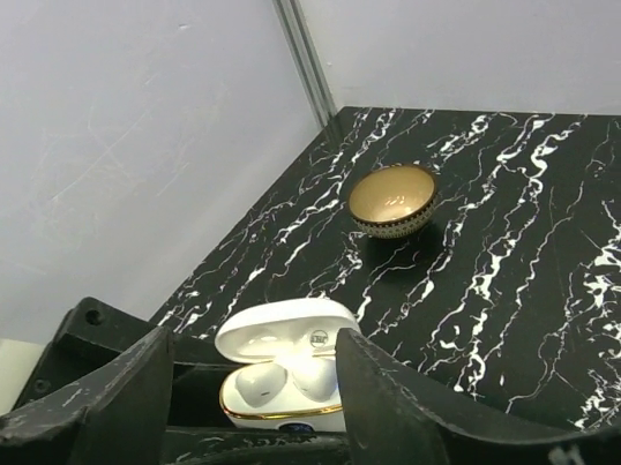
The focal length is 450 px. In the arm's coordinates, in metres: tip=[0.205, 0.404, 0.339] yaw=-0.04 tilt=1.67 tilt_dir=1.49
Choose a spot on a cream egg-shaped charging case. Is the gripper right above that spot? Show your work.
Cream egg-shaped charging case: at (286, 390)
Where the gripper would land: (270, 364)
Error right in the picture: about 0.004 m
Error up in the picture: about -0.011 m
Picture right, in the arm's axes = (cos(yaw), sin(yaw)) = (cos(-0.04), sin(-0.04)) = (0.999, -0.040)
Picture up, in the arm's axes = (-sin(yaw), cos(yaw)) = (0.040, 0.999)
Move = error right * picture right + error up * picture up = 0.004 * (0.999, -0.040) + (-0.011) * (0.040, 0.999) = (0.004, -0.011) m
New position = tip + move = (0.205, 0.404) + (0.004, -0.011) = (0.209, 0.393) m
Distance to move = sqrt(0.004^2 + (-0.011)^2) = 0.012 m
Lined up (within 0.02 m)? 0.012 < 0.02, so yes
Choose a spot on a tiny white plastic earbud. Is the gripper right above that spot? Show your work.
Tiny white plastic earbud: at (260, 381)
Where the gripper would land: (270, 364)
Error right in the picture: about -0.005 m
Error up in the picture: about -0.006 m
Picture right, in the arm's axes = (cos(yaw), sin(yaw)) = (cos(-0.04), sin(-0.04)) = (0.999, -0.040)
Picture up, in the arm's axes = (-sin(yaw), cos(yaw)) = (0.040, 0.999)
Move = error right * picture right + error up * picture up = -0.005 * (0.999, -0.040) + (-0.006) * (0.040, 0.999) = (-0.005, -0.006) m
New position = tip + move = (0.205, 0.404) + (-0.005, -0.006) = (0.200, 0.398) m
Distance to move = sqrt((-0.005)^2 + (-0.006)^2) = 0.008 m
Lined up (within 0.02 m)? 0.008 < 0.02, so yes
